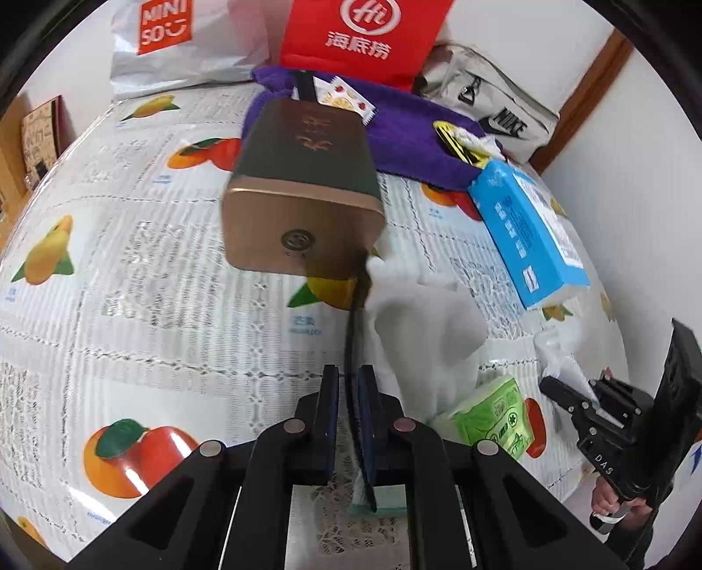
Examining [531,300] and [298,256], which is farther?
[531,300]

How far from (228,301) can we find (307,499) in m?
0.113

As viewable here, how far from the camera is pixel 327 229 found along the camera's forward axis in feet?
0.424

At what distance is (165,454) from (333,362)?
0.103 metres

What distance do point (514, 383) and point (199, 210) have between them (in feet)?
0.789

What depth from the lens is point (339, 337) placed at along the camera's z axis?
151mm

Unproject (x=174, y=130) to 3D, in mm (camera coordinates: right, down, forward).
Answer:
(-180, -182, 195)

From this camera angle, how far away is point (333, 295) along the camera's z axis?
0.163 meters

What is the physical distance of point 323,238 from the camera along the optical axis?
135mm

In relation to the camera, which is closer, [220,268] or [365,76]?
[220,268]

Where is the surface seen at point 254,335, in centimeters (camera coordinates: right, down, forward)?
(-4.9, 1.6, 13.7)

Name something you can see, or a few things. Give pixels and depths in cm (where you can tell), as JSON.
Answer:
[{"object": "green pack", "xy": [496, 417], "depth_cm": 12.5}, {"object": "white plastic bag", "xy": [176, 44]}, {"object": "limp white cloth", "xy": [430, 325], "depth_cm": 14.2}, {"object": "thin black strap", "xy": [351, 333], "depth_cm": 15.3}, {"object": "purple towel", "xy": [404, 136], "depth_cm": 29.6}]

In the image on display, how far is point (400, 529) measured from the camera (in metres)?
0.107

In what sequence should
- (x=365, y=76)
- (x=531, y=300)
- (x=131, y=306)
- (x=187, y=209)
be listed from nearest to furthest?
1. (x=131, y=306)
2. (x=187, y=209)
3. (x=531, y=300)
4. (x=365, y=76)

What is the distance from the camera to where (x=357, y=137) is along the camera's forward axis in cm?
14.8

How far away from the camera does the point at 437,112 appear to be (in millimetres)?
351

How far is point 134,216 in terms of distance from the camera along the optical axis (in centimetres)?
14.3

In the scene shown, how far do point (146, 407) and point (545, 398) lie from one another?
0.954 feet
